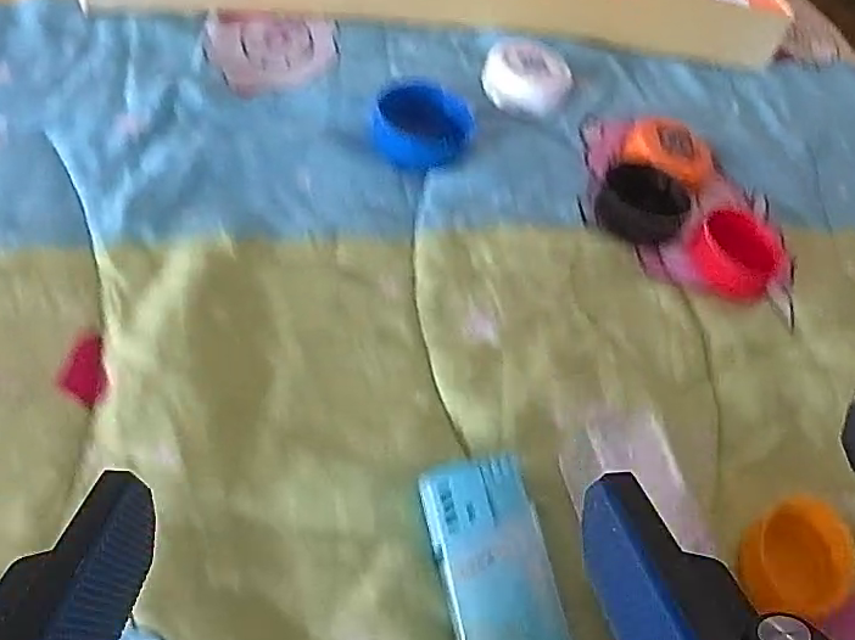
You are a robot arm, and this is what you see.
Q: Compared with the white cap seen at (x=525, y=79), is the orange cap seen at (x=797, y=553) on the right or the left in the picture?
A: right
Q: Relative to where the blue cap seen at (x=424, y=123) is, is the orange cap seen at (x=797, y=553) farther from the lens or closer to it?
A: closer
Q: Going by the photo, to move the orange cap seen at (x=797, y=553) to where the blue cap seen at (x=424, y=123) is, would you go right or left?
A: left
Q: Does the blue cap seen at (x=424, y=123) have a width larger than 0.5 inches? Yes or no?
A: Yes
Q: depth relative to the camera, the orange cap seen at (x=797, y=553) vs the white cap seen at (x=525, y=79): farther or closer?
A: closer
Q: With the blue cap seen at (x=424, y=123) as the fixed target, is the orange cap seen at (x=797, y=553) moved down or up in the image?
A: up
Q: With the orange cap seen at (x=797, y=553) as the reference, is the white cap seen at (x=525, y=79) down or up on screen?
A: up
